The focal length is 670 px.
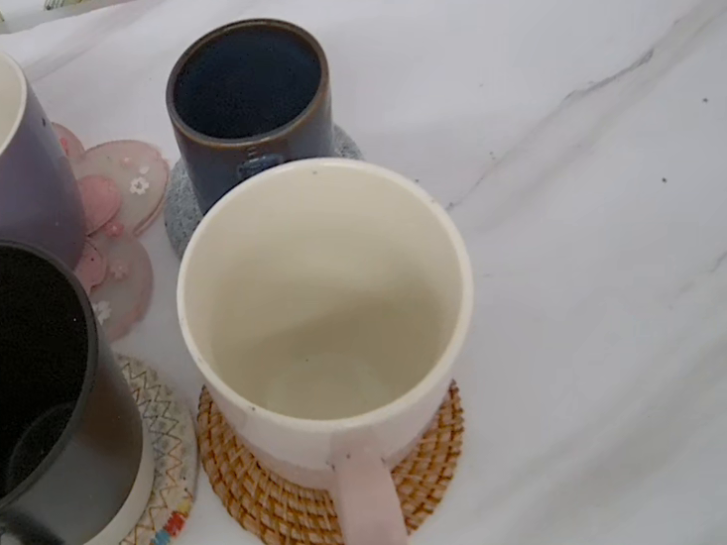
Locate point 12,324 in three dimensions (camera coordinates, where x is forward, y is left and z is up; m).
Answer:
(0.221, 0.129, -0.017)

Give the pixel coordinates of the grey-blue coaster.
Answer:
(184, 214)

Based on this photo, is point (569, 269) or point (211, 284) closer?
point (211, 284)

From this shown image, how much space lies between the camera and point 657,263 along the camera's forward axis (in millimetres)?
319

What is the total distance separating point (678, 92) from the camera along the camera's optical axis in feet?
1.203

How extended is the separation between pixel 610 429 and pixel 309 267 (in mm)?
132

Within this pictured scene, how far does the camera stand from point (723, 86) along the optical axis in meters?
0.368

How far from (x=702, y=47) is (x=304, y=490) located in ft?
0.929

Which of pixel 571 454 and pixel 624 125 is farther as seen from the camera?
pixel 624 125

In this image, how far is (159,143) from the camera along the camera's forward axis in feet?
1.176

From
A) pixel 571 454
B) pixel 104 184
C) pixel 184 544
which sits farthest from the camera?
pixel 104 184

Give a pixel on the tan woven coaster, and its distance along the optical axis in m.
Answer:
[434,472], 0.267 m

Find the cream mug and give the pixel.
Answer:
[323,326]

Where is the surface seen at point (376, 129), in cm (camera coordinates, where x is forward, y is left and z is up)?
(36.1, -0.1, 6.9)

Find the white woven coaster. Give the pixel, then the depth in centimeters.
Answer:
(157, 511), 25.4 centimeters

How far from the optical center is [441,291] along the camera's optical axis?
207mm

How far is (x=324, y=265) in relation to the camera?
239 mm

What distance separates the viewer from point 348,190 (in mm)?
213

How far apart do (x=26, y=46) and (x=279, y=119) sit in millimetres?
220

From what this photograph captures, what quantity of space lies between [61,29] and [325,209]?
0.294m

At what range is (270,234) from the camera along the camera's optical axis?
0.219 metres
